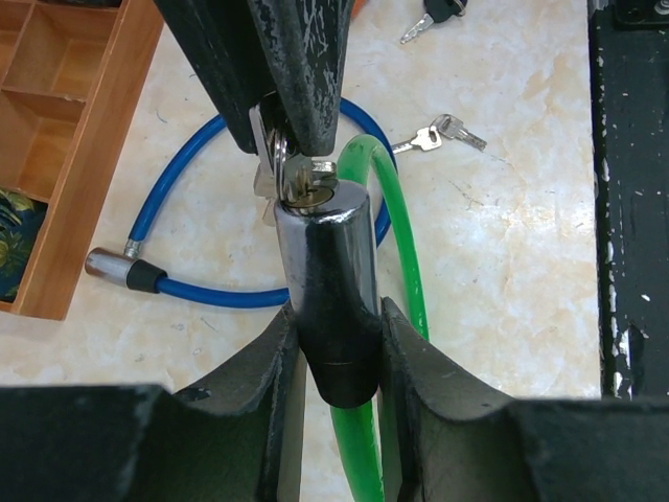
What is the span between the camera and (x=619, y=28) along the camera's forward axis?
36.1 cm

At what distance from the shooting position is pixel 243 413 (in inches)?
2.34

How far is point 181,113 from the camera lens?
40.1cm

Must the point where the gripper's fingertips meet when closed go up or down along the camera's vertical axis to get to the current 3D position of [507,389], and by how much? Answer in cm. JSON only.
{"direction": "down", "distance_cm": 7.8}

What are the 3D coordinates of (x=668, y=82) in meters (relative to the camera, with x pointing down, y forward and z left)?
(-0.132, 0.345, -0.262)

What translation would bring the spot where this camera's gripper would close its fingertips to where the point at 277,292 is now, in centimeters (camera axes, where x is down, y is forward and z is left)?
(1.2, 19.0, 4.5)

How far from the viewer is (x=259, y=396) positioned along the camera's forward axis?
7.4cm

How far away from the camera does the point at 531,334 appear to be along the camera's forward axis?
1.046 ft

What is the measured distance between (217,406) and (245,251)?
0.300 metres

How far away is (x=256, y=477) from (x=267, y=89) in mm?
65

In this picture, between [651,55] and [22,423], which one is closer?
[22,423]

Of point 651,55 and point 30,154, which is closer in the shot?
point 651,55

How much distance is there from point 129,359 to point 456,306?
255mm

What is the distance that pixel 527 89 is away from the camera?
363mm

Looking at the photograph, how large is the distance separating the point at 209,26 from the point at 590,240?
331 mm

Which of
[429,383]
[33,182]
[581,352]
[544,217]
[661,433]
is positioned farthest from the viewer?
[33,182]

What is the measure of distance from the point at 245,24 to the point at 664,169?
36.6 cm

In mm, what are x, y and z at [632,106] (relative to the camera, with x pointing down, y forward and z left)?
(-113, 346, -233)

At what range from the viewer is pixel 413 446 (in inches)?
2.80

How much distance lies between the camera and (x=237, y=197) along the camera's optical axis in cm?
37.4

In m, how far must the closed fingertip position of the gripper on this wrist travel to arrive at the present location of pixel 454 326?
0.200

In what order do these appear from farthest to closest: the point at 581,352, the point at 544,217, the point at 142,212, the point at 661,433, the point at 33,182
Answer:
the point at 33,182
the point at 142,212
the point at 544,217
the point at 581,352
the point at 661,433

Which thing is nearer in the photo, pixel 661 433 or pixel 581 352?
pixel 661 433

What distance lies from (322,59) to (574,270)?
1.003ft

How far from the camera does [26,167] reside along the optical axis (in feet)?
1.326

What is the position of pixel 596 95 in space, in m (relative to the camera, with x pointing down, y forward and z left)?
(-0.125, 0.356, -0.210)

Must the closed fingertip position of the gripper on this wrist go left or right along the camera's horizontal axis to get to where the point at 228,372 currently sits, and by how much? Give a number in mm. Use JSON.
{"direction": "left", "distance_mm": 23}
